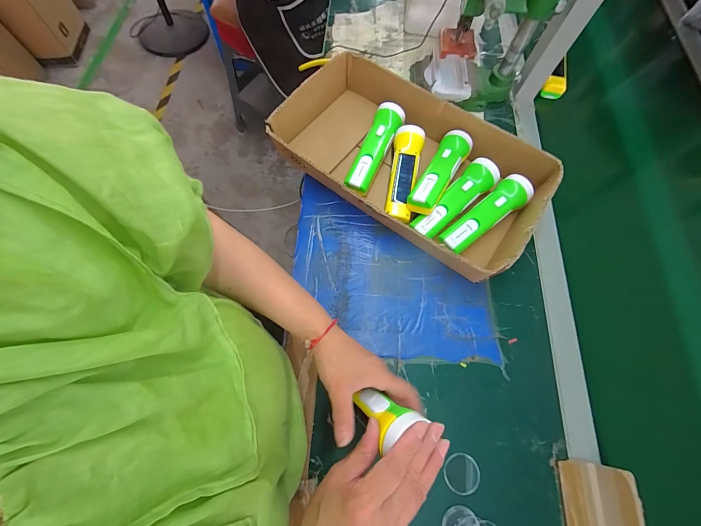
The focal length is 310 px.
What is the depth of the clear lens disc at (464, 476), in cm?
40.2
